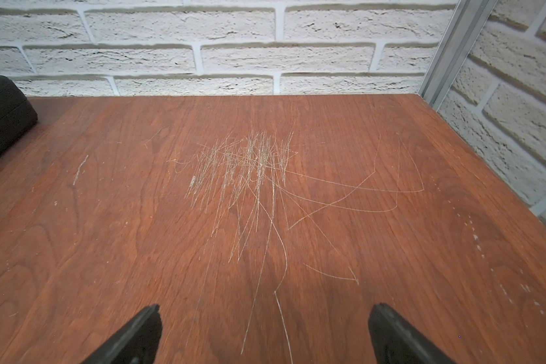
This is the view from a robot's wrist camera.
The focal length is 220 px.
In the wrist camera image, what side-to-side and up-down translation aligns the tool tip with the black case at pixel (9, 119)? 334 millimeters left, 40 millimeters up
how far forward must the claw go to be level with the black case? ~228 millimeters
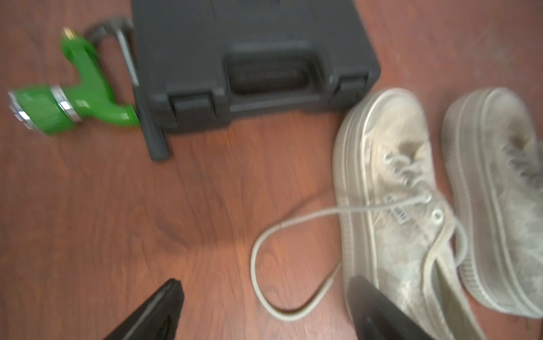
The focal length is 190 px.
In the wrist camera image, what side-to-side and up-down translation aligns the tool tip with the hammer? 168 millimeters left, 132 millimeters up
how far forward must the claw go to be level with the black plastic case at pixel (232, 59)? ~140 millimeters
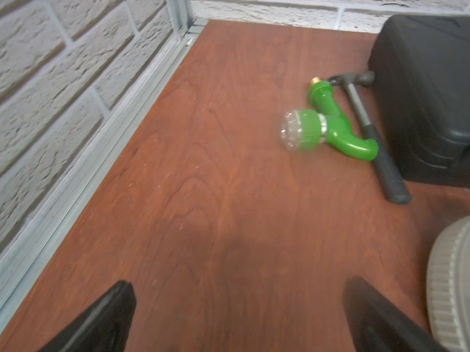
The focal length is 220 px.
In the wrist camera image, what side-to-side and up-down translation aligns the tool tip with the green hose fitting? 66 millimeters right, 16 millimeters up
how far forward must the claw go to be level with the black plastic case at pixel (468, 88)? ~124 millimeters
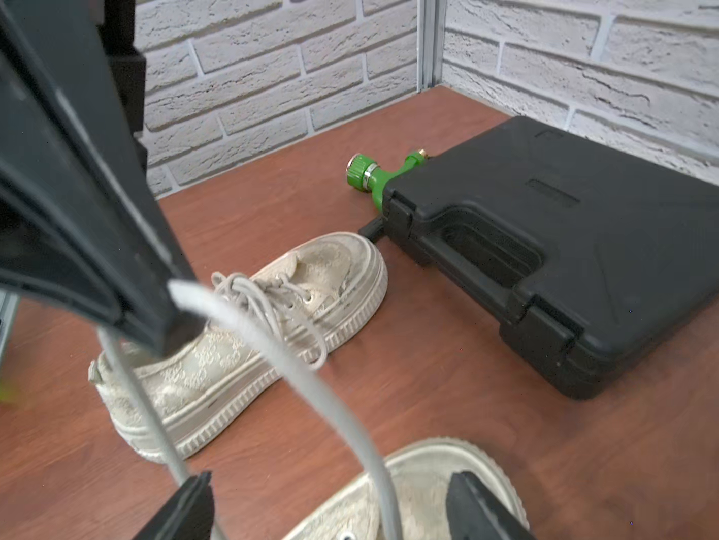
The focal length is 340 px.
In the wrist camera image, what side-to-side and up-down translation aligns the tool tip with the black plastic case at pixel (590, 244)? 178 millimeters right, 14 millimeters up
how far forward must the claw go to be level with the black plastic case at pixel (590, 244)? ~167 millimeters
